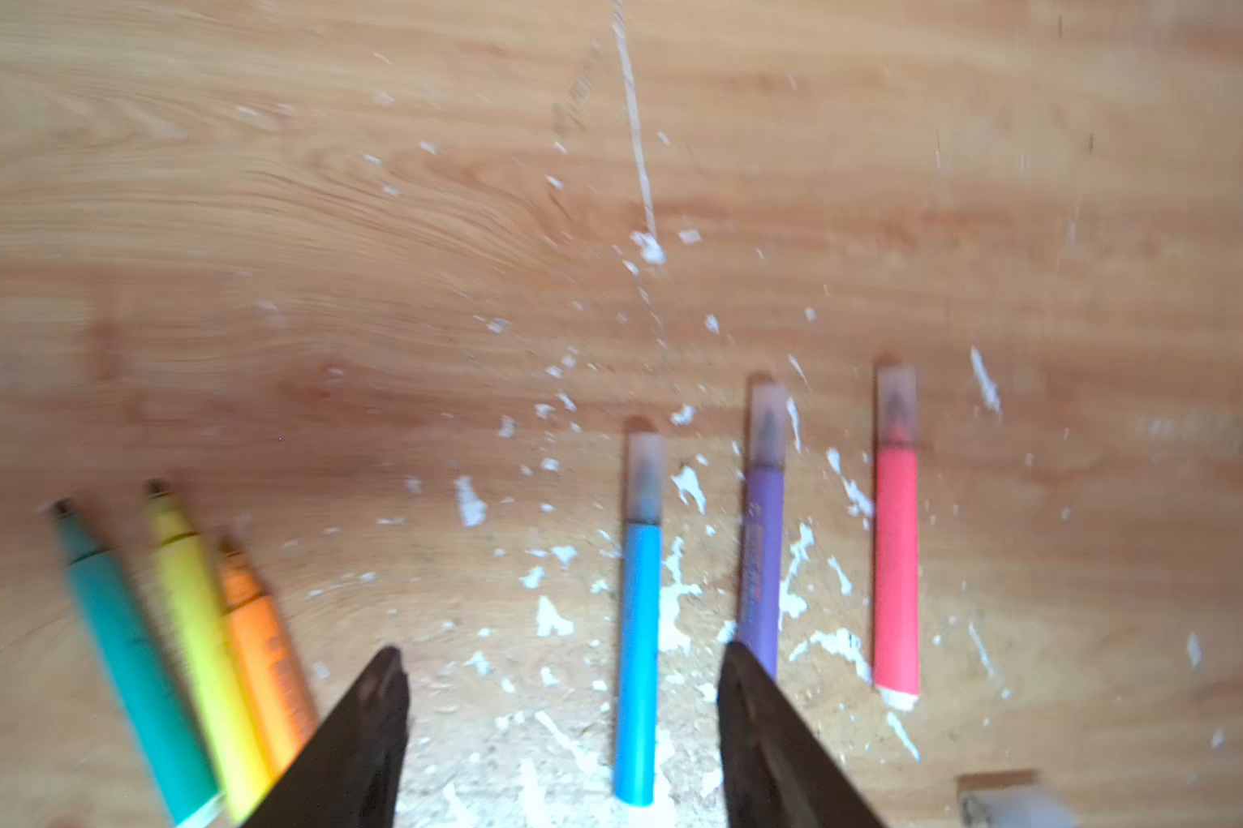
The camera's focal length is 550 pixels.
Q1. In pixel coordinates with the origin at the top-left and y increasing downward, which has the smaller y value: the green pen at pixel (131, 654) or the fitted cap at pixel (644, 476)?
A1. the fitted cap

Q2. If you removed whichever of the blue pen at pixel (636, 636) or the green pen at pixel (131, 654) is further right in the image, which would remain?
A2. the green pen

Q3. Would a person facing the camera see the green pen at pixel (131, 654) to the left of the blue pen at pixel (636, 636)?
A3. no

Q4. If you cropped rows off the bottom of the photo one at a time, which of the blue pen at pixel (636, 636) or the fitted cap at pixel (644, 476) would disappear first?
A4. the blue pen

